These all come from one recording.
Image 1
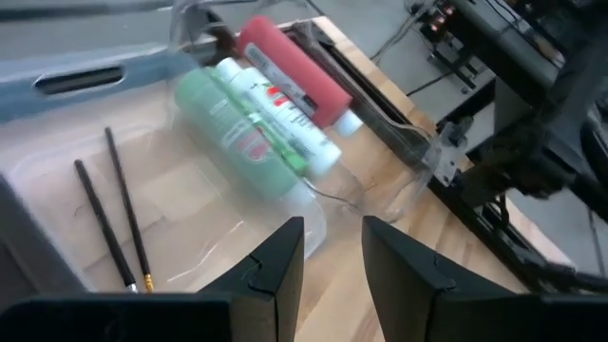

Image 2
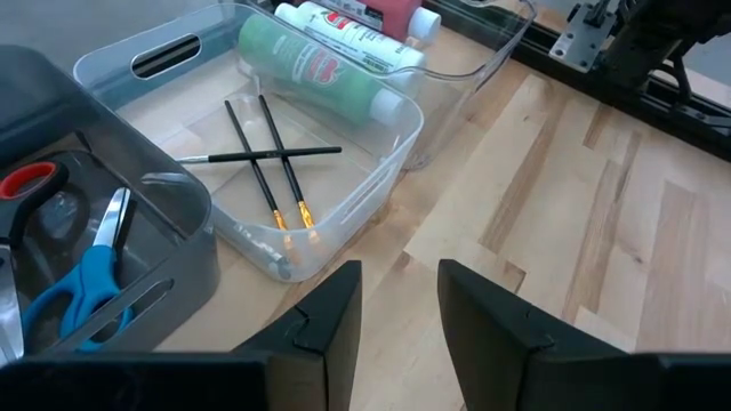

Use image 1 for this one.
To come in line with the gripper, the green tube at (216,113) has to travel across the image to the right.
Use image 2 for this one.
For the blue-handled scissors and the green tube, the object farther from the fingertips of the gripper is the green tube.
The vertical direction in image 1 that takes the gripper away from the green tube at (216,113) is down.
